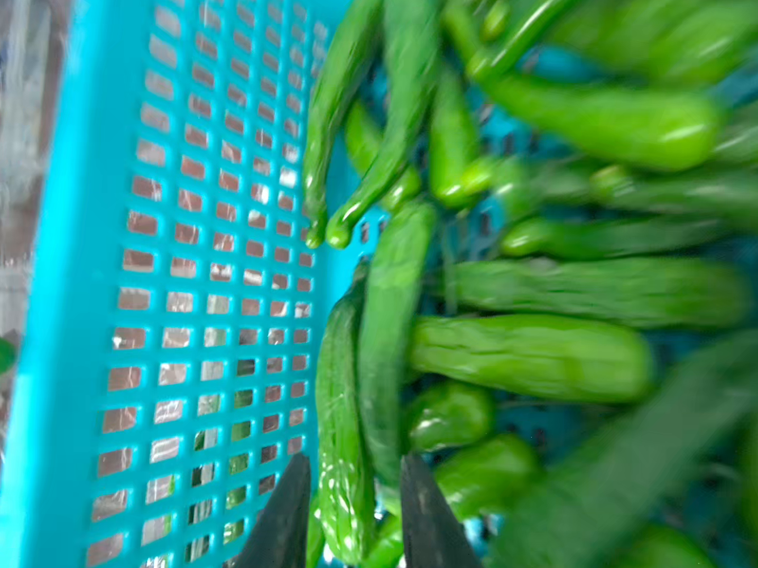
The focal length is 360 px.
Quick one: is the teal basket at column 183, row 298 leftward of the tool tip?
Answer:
yes
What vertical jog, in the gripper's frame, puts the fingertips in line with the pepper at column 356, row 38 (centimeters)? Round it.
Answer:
10 up
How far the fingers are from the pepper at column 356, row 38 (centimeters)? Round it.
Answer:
15
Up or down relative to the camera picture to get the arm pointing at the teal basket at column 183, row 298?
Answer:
up
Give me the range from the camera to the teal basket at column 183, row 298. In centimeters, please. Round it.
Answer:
12
